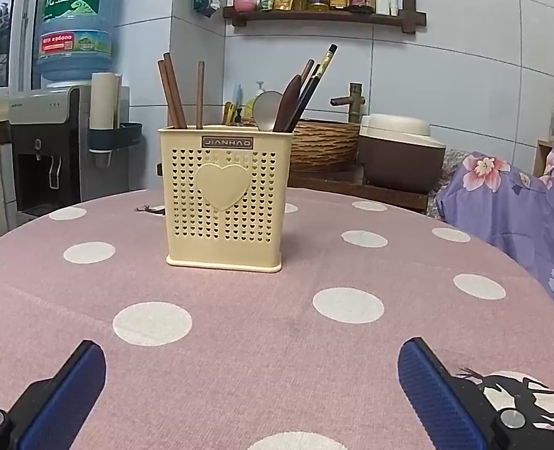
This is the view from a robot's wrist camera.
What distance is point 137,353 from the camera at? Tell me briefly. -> Close to 0.253 metres.
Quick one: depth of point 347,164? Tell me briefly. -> 1.090 metres, roughly.
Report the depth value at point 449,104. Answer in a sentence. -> It's roughly 1.199 metres from the lens.
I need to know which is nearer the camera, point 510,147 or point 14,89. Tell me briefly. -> Should be point 14,89.
